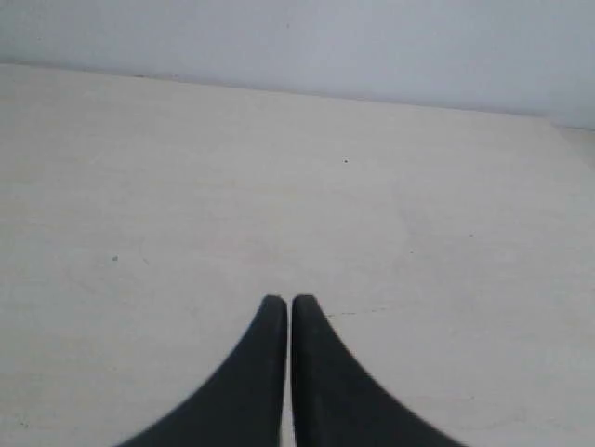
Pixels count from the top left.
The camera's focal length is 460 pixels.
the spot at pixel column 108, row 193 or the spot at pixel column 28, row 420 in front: The spot at pixel column 28, row 420
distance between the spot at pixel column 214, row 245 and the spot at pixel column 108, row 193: 0.12 meters
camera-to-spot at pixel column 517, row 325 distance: 0.34 meters
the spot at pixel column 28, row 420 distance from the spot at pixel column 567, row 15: 0.68 meters
